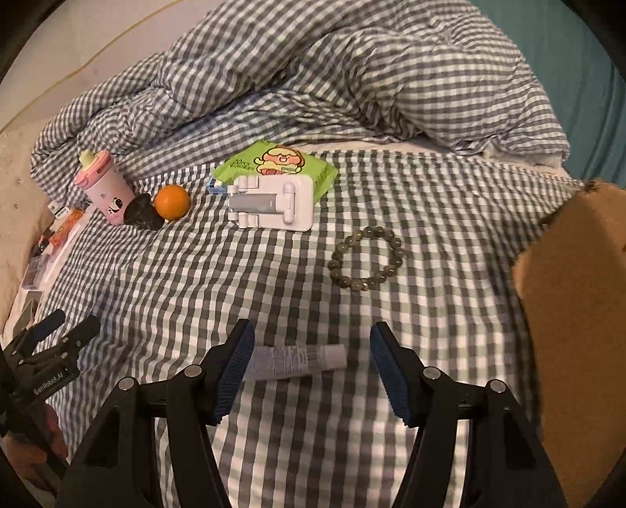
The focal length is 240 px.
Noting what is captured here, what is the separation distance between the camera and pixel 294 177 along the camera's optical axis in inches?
10.18

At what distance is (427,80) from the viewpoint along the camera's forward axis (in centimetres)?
22.9

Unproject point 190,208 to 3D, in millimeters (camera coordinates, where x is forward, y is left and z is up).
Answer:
(336, 191, 83)

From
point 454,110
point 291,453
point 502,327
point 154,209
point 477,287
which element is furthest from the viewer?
point 154,209

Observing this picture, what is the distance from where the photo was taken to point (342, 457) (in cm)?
14.0

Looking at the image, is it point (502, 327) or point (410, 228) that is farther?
point (410, 228)

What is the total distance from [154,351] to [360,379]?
21.3 centimetres

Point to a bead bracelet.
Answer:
(366, 259)

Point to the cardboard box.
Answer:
(575, 313)

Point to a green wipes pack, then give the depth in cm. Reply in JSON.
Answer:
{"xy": [276, 164], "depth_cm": 28.9}

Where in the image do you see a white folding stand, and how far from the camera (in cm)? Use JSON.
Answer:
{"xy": [274, 203], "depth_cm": 26.4}

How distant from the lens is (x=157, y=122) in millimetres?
305

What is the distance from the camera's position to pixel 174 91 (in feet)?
0.85

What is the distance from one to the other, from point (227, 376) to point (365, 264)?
18.6 cm

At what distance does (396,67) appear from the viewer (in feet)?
0.75

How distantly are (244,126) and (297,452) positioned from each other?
455 millimetres

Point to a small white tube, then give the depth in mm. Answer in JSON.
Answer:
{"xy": [294, 362], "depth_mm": 189}

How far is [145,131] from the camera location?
1.039ft

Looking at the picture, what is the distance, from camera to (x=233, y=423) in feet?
0.53

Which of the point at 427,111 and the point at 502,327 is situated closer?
the point at 502,327

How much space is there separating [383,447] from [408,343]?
0.09m

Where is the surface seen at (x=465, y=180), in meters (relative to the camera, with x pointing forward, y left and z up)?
(0.281, -0.217, 0.117)
